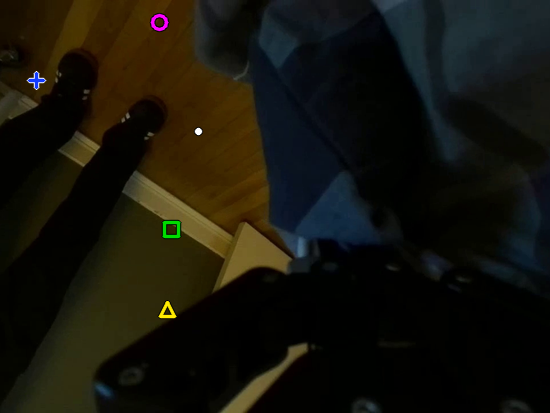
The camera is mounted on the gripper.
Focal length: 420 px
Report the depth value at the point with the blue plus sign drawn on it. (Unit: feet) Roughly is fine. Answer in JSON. {"answer_ft": 5}
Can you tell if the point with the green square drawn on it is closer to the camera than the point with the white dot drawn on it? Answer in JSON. {"answer": false}
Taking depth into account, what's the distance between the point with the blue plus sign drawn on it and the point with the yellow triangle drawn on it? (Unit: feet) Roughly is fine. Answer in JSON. {"answer_ft": 3}
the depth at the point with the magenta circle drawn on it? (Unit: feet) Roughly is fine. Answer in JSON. {"answer_ft": 4}
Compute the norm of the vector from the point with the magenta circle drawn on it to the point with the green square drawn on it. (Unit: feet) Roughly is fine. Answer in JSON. {"answer_ft": 3}
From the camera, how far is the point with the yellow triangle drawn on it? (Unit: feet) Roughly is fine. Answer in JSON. {"answer_ft": 5}
